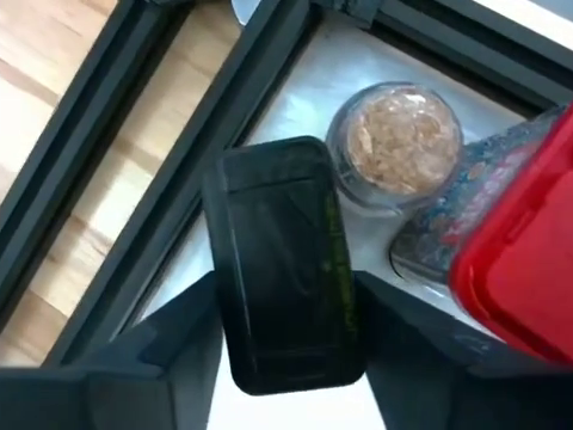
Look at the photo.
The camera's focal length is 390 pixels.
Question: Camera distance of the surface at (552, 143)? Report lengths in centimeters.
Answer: It's 8.9 cm away.

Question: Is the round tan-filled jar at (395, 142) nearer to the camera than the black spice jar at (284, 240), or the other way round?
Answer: Should be the black spice jar.

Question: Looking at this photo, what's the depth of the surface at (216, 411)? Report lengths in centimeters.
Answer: Depth: 17.0 cm.

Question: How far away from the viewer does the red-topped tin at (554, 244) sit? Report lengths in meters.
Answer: About 0.088 m.

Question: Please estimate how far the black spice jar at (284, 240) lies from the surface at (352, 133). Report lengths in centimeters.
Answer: About 4.4 cm, straight-line.

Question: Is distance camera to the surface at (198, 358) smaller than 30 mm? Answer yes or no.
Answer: no

